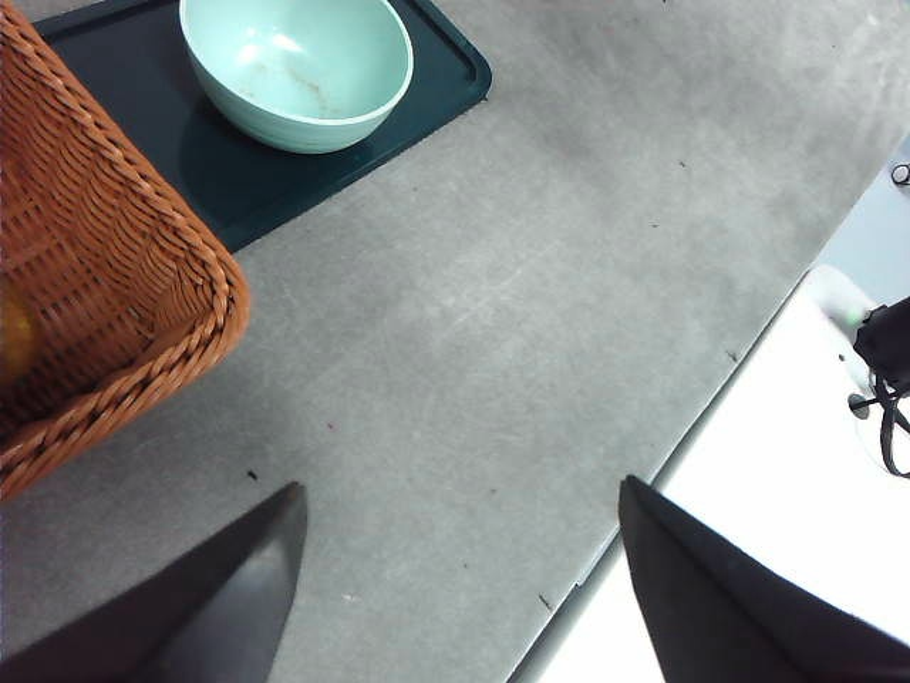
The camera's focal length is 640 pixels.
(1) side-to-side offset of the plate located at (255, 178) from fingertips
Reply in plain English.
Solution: 4.7 inches left, approximately.
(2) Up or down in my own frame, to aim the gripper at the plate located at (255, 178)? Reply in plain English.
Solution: Move the gripper up.
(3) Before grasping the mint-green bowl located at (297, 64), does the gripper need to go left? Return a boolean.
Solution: true
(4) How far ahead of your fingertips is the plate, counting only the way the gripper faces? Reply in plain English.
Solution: Roughly 10.4 inches.
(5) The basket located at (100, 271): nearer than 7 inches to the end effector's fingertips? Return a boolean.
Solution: false
